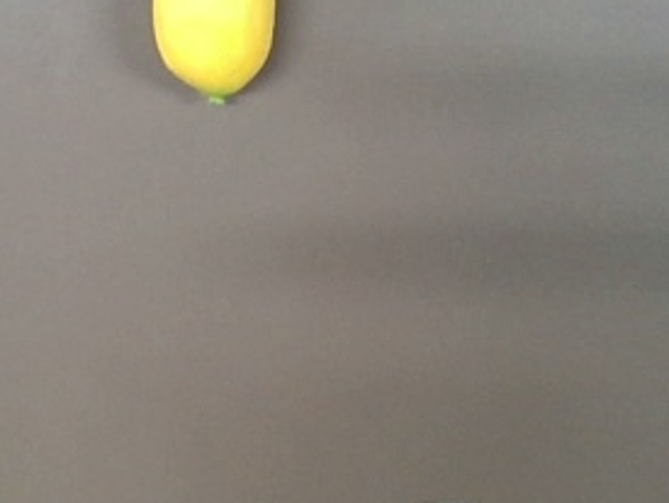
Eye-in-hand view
Query: does the point at x=577, y=482 sit further than 50 inches away from the lens
Return a boolean.
Result: False
Query: What is the Euclidean distance between the point at x=81, y=304 and the point at x=405, y=270, in inches? Number only.
Result: 7.5
Query: Say whether the point at x=621, y=202 is located less than 33 inches from the camera that shot this. Return a boolean.
Result: True
Query: Judging from the image, how far is the point at x=351, y=1 from the point at x=83, y=397, in inches? Number only.
Result: 11.0
Query: Based on this photo, what's the distance between the point at x=641, y=287 and the point at x=577, y=482, in inches? Number only.
Result: 5.1
Query: Quick one: depth of the point at x=83, y=397, in inches? Number only.
Result: 22.0
